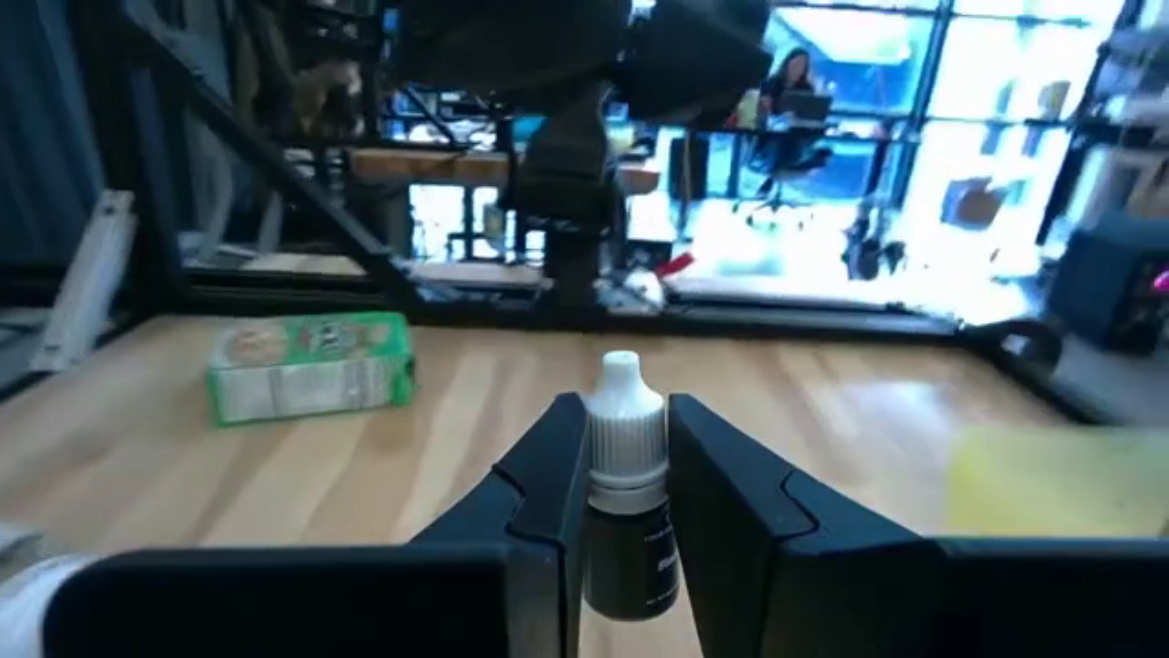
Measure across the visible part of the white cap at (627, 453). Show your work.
Physical size ≈ 2.6 cm
Edges: (622, 351), (631, 513)
Size in the image = √((631 - 622)² + (513 - 351)²) = 162 px
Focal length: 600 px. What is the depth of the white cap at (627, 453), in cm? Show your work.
Depth = focal length × physical size / size in the image = 600 × 2.6 / 162 = 9.6 cm
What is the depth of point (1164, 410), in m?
2.282
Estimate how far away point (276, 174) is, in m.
0.474
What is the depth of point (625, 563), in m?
0.102
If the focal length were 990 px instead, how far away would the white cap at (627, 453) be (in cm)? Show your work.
Depth = focal length × physical size / size in the image = 990 × 2.6 / 162 = 15.9 cm
